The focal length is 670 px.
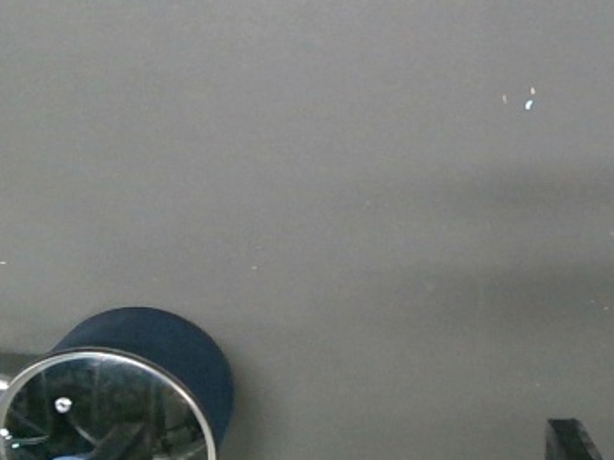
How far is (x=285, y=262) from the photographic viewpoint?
55.8cm

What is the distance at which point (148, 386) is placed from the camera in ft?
1.70

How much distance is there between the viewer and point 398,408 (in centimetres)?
58.7

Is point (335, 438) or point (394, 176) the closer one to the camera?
point (394, 176)

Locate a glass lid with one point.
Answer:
(103, 440)

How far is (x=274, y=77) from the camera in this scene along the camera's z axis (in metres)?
0.51

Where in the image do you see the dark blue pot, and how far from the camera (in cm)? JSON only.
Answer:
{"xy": [172, 349], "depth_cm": 54.6}

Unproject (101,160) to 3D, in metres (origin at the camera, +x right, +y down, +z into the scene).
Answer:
(-0.160, -0.055, 0.552)

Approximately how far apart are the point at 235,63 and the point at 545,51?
0.762ft

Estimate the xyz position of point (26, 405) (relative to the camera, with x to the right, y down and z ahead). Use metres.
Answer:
(-0.207, 0.131, 0.535)

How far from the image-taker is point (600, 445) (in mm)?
572

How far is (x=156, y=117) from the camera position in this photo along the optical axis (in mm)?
535

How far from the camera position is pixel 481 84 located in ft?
1.61

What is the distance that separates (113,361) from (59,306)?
0.11m

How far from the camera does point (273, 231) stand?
55.1 centimetres

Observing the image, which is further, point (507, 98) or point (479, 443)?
point (479, 443)

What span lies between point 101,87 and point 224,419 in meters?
0.28

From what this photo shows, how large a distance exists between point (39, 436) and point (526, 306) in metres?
0.40
